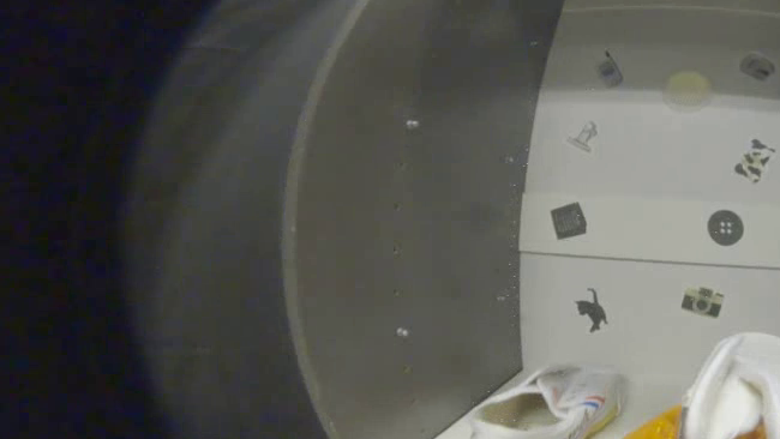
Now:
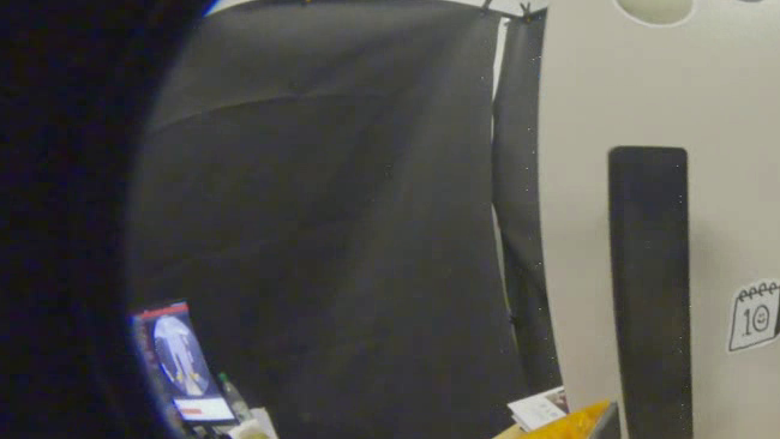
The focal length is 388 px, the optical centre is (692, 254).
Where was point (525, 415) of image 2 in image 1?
out of view
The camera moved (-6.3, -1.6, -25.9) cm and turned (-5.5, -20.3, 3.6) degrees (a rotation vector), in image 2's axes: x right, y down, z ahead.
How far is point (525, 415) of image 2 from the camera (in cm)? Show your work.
In image 1: out of view, so can't triangulate
Depth ≈ 66.5 cm
